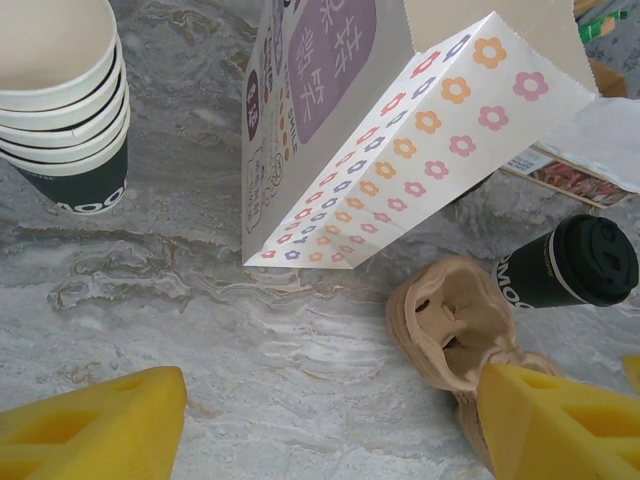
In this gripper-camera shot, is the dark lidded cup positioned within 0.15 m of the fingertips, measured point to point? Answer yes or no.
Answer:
No.
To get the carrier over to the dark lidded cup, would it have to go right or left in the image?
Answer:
Right.
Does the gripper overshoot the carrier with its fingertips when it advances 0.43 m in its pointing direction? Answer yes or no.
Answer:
Yes.
